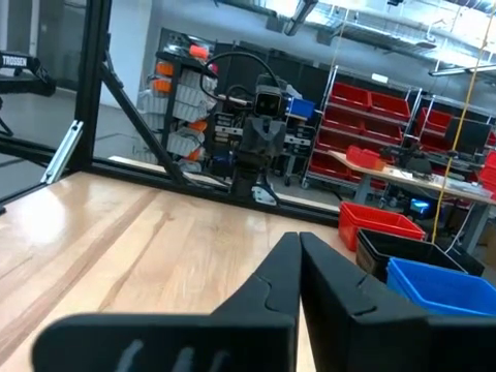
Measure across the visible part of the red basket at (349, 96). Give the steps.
True size ≈ 49.7 cm
Edges: (332, 91), (370, 102)
Size in pixels = √((370 − 332)² + (102 − 91)²) = 40 px
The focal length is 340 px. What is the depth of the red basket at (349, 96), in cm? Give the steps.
Depth = focal length × true size / size in pixels = 340 × 49.7 / 40 = 422.4 cm
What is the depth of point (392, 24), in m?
4.778
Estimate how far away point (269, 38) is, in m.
4.835
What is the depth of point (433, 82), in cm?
497.1
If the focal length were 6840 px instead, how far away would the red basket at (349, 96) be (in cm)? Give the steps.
Depth = focal length × true size / size in pixels = 6840 × 49.7 / 40 = 8498.7 cm
